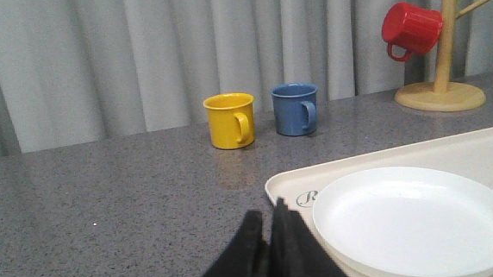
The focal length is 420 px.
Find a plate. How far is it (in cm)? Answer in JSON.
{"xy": [410, 227], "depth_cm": 40.6}
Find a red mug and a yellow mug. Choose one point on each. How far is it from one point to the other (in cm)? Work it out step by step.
Red mug: at (413, 27), depth ≈ 67.2 cm
Yellow mug: at (231, 109), depth ≈ 60.4 cm
Difference in the image plane ≈ 31.2 cm
Depth difference = 67.2 − 60.4 = 6.8 cm
Total distance = √(difference in the image plane² + depth difference²) = √(31.2² + 6.8²) = 31.9 cm
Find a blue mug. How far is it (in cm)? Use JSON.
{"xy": [294, 98], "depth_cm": 63.5}
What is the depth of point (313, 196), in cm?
48.1
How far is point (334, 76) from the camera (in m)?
0.81
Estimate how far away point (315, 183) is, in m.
0.51
